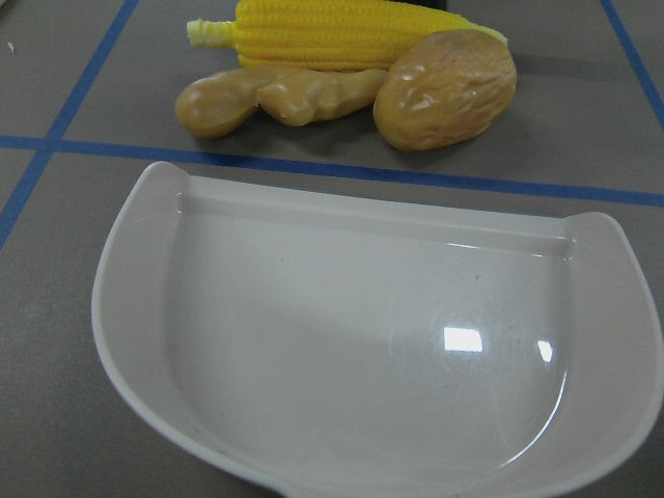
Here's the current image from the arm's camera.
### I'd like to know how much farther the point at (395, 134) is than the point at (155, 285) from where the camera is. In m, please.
0.049 m.

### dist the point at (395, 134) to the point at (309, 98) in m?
0.057 m.

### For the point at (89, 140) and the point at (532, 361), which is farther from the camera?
The point at (89, 140).

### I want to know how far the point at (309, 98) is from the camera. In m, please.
0.289 m.

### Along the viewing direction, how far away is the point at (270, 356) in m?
0.220 m.

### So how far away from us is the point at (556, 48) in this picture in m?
0.375 m.

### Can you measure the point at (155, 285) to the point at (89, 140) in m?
0.121 m.

